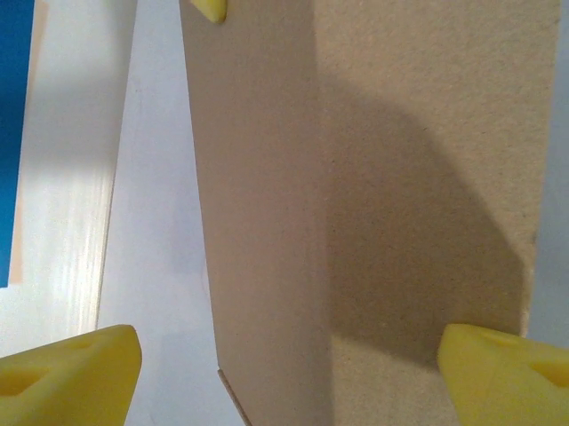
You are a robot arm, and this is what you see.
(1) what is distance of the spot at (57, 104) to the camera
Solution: ~20.4 inches.
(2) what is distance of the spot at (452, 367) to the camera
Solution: ~3.5 inches.
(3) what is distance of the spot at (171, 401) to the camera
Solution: ~16.2 inches.
